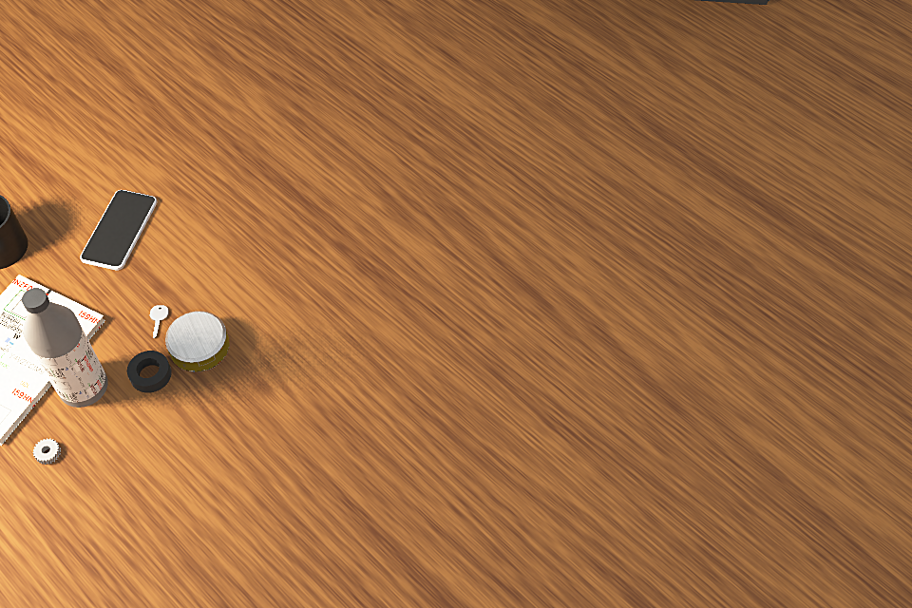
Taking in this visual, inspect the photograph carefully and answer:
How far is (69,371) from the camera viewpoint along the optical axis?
148.3 centimetres

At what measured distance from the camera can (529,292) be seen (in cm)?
166.3

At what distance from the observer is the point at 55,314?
1.420m

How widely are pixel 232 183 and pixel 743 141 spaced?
2.695ft

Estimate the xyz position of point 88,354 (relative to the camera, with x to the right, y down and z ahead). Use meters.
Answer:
(-0.487, 0.067, 1.498)

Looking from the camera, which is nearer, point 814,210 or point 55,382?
point 55,382

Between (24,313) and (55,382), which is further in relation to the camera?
(24,313)

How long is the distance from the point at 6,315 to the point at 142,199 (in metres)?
0.272

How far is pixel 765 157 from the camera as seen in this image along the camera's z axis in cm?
180.7

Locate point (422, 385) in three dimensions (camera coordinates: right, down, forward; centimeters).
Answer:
(-4.7, 11.3, 157.7)

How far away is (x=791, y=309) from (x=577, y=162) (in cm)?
40.7

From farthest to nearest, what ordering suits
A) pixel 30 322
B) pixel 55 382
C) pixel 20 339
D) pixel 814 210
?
pixel 814 210 → pixel 20 339 → pixel 55 382 → pixel 30 322

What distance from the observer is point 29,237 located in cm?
172.1

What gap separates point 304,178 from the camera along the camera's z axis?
178.5 centimetres

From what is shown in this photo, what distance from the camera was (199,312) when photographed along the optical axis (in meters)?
1.603

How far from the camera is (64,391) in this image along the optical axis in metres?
1.524

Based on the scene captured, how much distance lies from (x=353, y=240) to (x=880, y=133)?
34.30 inches
